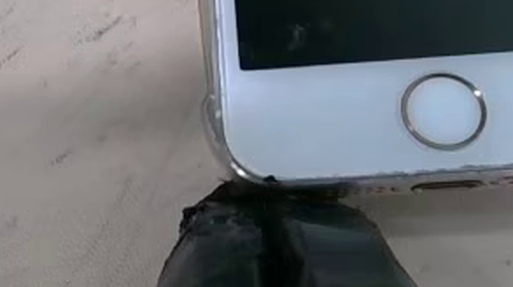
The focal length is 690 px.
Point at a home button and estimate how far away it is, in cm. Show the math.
Position in the image: (442, 111)
Opposite edges: (401, 112), (485, 112)
Apparent size = 485 − 401 = 84 px
Physical size ≈ 1.1 cm
Distance = focal length × physical size / apparent size = 690 × 1.1 / 84 = 9.0 cm
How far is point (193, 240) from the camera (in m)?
0.084
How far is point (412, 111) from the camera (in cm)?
9.0
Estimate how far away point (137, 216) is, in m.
0.104
